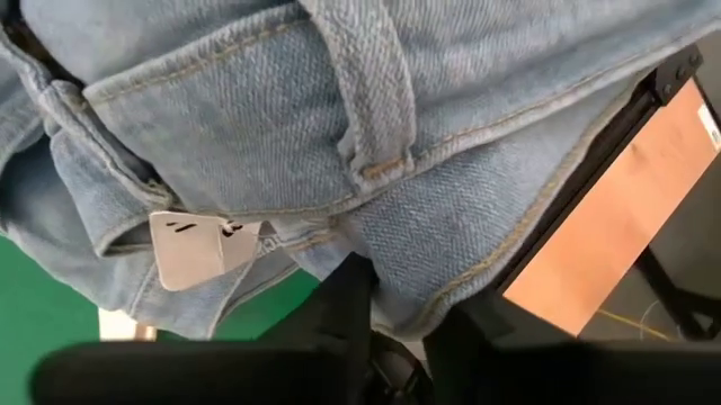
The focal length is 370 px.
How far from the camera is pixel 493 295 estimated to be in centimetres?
7.2

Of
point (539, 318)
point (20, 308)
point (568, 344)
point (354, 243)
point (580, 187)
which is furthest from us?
point (580, 187)

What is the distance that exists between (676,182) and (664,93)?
0.280ft

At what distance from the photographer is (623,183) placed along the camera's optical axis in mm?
306

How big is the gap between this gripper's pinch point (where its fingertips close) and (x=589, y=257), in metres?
0.27

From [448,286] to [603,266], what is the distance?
30.0 cm

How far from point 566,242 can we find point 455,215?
0.26 meters

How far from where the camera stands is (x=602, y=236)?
0.996 feet

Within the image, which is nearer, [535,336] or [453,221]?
[535,336]

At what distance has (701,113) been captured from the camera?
0.34 m

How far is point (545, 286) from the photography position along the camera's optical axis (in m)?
0.29

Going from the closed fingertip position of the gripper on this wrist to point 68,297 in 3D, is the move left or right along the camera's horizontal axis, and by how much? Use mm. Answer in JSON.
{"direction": "left", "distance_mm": 174}

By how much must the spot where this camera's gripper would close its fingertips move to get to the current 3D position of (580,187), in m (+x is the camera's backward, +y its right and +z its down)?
(-0.187, 0.170, -0.032)

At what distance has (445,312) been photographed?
78 millimetres

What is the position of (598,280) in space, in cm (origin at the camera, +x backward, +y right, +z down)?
(-30.7, 20.3, 6.5)

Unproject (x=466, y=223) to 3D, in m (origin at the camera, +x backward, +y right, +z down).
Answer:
(-0.077, 0.023, 0.004)

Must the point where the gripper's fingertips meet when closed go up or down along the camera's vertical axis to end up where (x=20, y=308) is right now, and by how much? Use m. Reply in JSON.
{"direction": "down", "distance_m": 0.039}

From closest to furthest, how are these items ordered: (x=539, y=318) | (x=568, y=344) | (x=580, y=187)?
(x=568, y=344)
(x=539, y=318)
(x=580, y=187)

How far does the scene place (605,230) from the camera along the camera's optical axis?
304mm

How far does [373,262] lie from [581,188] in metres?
0.28

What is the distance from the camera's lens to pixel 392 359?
0.646 feet

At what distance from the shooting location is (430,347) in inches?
3.58

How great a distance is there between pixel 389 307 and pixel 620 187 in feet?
1.00

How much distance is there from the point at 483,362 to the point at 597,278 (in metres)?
0.30

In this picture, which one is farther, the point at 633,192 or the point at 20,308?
the point at 633,192

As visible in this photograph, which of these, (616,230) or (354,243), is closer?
(354,243)

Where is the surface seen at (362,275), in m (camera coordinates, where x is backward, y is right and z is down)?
(-0.082, 0.001, 0.016)
